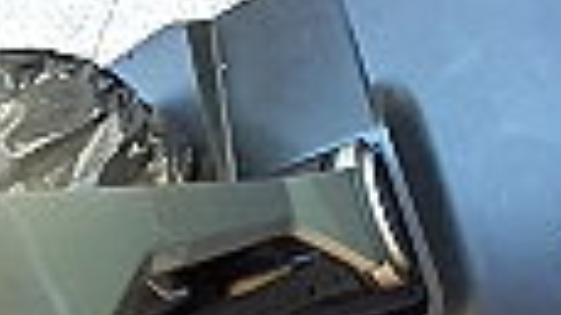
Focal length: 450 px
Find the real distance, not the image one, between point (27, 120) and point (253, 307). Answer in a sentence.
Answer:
That's roughly 23.1 cm.
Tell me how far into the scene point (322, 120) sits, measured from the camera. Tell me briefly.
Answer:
Roughly 49.3 cm from the viewpoint.
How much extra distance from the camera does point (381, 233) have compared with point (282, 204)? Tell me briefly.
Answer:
Roughly 6.6 cm farther from the camera.
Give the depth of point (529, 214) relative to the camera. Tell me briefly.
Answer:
Roughly 34.2 cm.
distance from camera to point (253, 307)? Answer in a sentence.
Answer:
That's 22.1 cm.
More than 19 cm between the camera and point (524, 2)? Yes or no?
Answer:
Yes
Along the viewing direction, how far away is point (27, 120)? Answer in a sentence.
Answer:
That's 34.4 cm.
